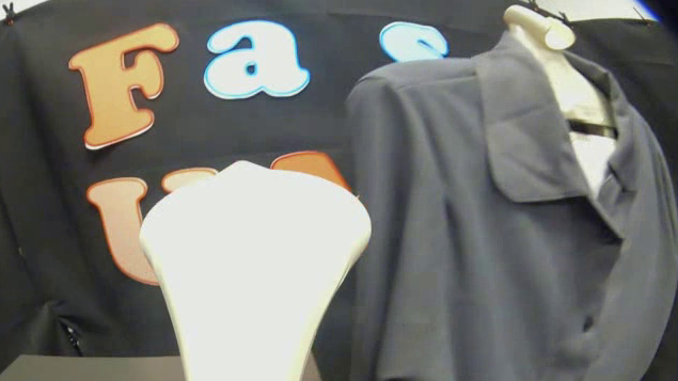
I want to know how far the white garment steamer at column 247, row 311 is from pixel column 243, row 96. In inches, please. Approximately 30.1 inches.
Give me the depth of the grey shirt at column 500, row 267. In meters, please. Approximately 0.230 meters.
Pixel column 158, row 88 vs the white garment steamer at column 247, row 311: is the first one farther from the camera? Yes.
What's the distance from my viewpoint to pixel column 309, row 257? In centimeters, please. Approximately 11.7 centimeters.
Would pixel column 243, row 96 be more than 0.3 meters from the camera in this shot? Yes.
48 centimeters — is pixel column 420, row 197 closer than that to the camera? Yes.
